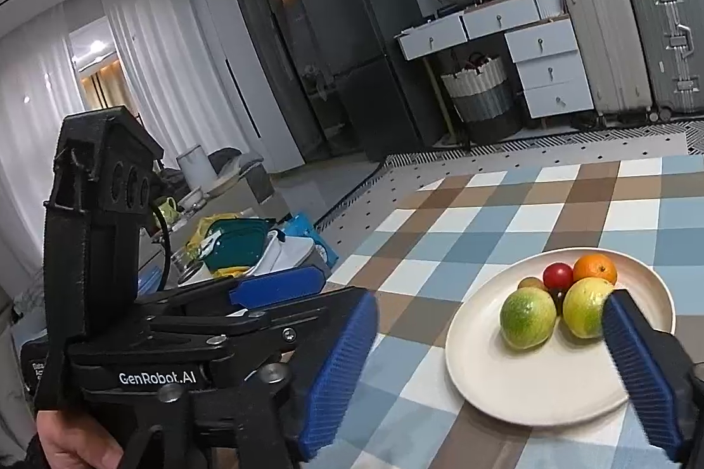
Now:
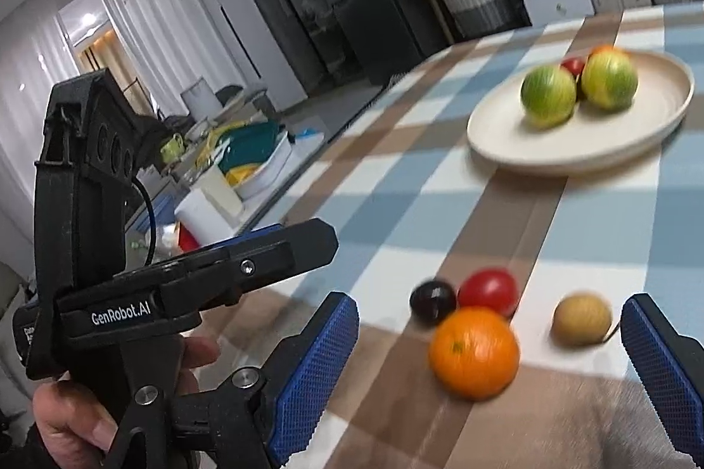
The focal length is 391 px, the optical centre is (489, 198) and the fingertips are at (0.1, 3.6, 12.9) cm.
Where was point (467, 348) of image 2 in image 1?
out of view
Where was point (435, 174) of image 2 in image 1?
[414, 378]
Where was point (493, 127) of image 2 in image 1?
[471, 341]
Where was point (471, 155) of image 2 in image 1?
[447, 376]
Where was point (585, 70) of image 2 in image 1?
[567, 297]
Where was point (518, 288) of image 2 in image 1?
out of view
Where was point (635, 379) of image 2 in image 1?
out of view
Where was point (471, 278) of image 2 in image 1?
out of view
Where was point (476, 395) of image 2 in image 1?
out of view
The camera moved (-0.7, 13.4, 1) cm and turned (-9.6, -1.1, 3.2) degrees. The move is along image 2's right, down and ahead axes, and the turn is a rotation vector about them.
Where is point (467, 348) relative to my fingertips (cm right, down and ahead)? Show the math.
Match in image 1: out of view, so can't triangulate
Estimated depth ≈ 15.6 cm
Right of the camera ≈ -0.9 cm
Down from the camera ≈ 6.3 cm
Offset = (right, down, depth) − fingertips = (-0.9, 6.3, 15.6) − (0.1, 3.6, 12.9) = (-1.0, 2.7, 2.7) cm
Between the fingers? no
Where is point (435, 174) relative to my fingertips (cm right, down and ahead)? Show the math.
Match in image 1: (414, 378)
Lens distortion: too large to triangulate
Estimated depth ≈ 34.9 cm
Right of the camera = (x − centre x) × depth / focal length = (435 − 489) × 34.9 / 391 = -4.8 cm
Down from the camera = (y − centre y) × depth / focal length = (174 − 198) × 34.9 / 391 = -2.1 cm
Offset = (right, down, depth) − fingertips = (-4.8, -2.1, 34.9) − (0.1, 3.6, 12.9) = (-4.9, -5.7, 22.0) cm
Between the fingers? no
